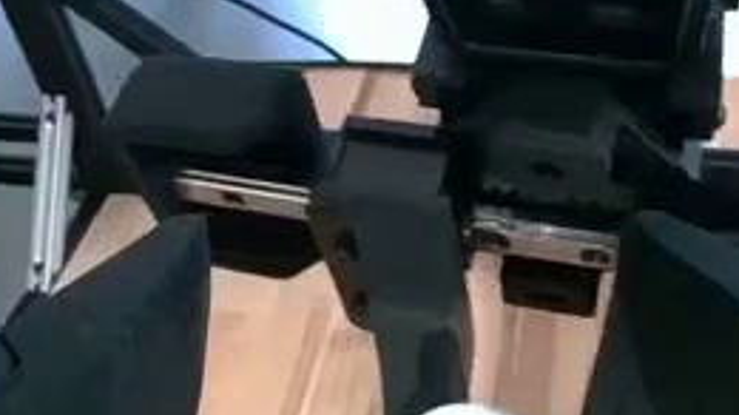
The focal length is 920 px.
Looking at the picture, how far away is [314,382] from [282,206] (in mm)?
439

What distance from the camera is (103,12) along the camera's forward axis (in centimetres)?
63.4

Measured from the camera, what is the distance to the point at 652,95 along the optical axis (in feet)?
0.567

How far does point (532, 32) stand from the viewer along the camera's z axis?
0.538 ft

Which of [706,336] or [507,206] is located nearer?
[706,336]

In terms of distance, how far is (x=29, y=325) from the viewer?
7.7 cm

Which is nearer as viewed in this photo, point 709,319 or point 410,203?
point 709,319

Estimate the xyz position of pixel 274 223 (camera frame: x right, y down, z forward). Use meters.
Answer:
(-0.022, 0.003, 0.216)

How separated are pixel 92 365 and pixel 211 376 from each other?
0.587 metres

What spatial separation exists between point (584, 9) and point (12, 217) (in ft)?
6.421

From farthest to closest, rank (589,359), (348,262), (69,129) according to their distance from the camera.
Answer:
(69,129), (589,359), (348,262)

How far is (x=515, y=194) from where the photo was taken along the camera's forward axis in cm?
18.5

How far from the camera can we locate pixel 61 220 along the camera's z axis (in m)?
0.739

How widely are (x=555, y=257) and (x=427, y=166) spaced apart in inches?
1.39

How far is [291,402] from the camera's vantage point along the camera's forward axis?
61.9cm

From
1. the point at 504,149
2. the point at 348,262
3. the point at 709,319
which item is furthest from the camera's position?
the point at 348,262

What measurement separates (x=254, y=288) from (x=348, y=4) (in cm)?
176.8

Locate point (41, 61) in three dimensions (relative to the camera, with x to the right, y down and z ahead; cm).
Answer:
(-25.1, -11.2, 68.8)

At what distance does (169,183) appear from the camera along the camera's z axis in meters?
0.211

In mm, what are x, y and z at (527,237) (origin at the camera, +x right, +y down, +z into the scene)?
(32, 6, 190)

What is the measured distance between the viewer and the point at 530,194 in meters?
0.182

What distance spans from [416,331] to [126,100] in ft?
0.262

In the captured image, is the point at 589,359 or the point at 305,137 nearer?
the point at 305,137
